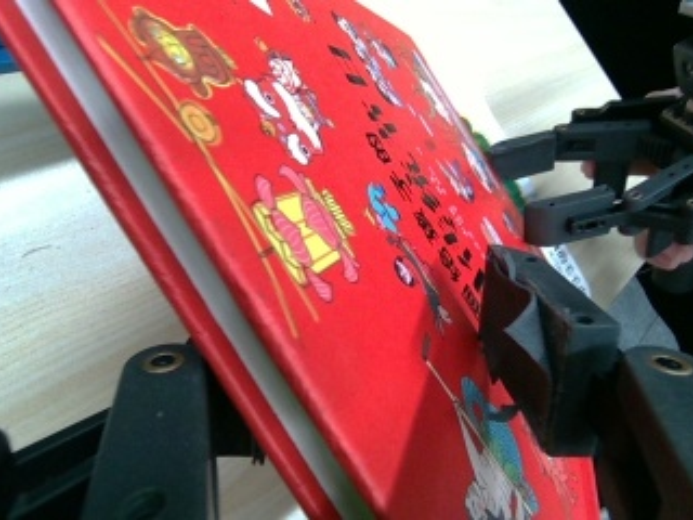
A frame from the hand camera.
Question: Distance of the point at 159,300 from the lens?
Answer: 17.9 cm

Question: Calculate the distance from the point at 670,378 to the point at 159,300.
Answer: 16.3 cm

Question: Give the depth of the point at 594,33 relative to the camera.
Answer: 97.2 cm

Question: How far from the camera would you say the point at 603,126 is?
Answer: 26.3 cm

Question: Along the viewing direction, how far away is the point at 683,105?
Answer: 24.8 cm

